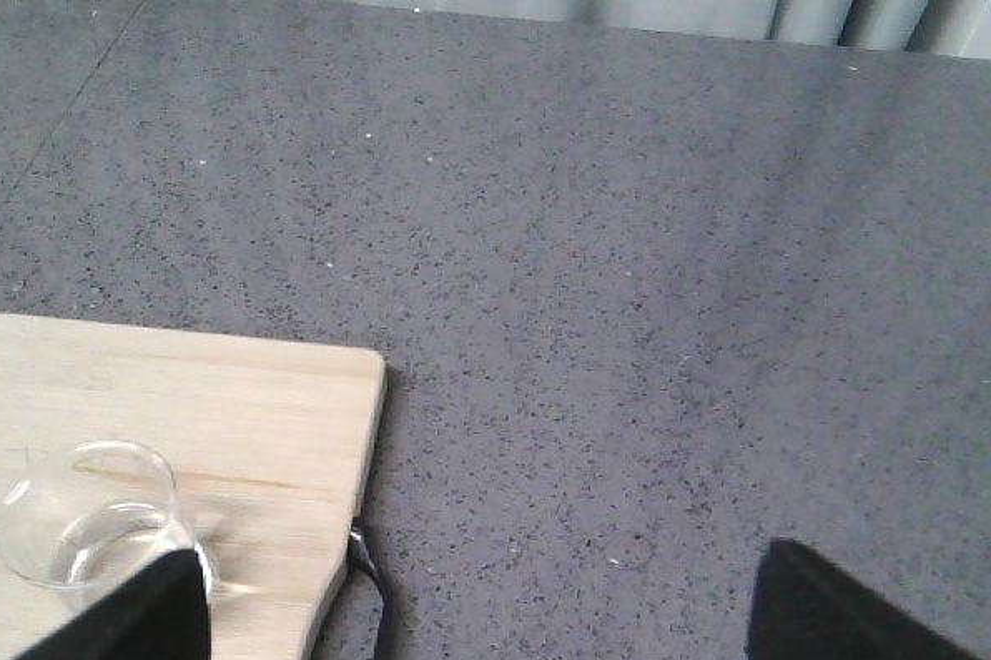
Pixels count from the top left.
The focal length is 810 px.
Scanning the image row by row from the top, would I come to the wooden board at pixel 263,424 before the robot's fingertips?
yes

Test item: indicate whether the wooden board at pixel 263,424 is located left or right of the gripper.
left

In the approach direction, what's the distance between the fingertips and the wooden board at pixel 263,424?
20.7 centimetres

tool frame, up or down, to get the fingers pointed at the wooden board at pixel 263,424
down

